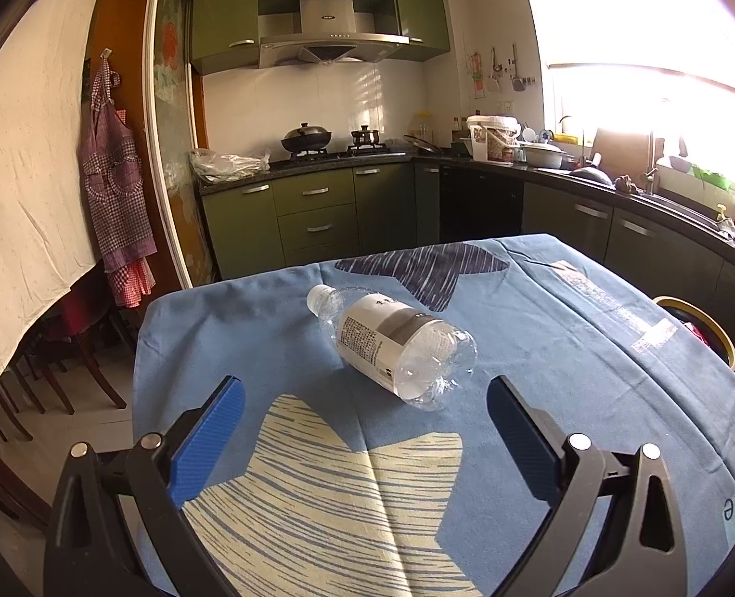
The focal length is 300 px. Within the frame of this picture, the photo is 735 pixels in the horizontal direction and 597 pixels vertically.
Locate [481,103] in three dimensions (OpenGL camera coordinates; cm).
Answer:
(78.1, 133.0, -159.2)

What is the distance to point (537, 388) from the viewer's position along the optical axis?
0.201 m

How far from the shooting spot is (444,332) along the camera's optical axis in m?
0.186

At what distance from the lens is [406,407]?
204mm

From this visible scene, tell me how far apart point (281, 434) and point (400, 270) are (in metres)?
0.246

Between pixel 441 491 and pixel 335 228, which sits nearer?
pixel 441 491

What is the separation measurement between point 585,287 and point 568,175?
0.816 m

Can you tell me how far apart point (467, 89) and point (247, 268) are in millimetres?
1938

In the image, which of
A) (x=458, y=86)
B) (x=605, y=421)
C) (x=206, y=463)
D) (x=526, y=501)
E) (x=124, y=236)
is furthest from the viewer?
(x=458, y=86)

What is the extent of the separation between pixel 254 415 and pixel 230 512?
0.083 meters

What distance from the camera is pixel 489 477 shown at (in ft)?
0.481

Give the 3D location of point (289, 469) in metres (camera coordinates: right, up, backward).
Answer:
(-0.050, -0.110, -0.163)

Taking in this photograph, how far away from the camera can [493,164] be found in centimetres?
108.7

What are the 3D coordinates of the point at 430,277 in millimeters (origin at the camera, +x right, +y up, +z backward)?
(78, 27, -362)

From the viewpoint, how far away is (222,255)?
5.133ft

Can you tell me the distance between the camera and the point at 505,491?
0.444 ft

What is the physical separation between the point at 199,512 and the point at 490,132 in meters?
1.413

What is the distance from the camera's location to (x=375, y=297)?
0.234m

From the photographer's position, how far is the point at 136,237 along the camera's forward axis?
81.9cm

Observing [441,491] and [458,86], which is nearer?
[441,491]

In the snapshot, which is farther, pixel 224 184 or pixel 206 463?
pixel 224 184

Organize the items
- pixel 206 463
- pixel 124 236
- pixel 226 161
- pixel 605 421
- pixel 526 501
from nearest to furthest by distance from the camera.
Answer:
pixel 206 463 < pixel 526 501 < pixel 605 421 < pixel 124 236 < pixel 226 161

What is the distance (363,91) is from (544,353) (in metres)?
2.291
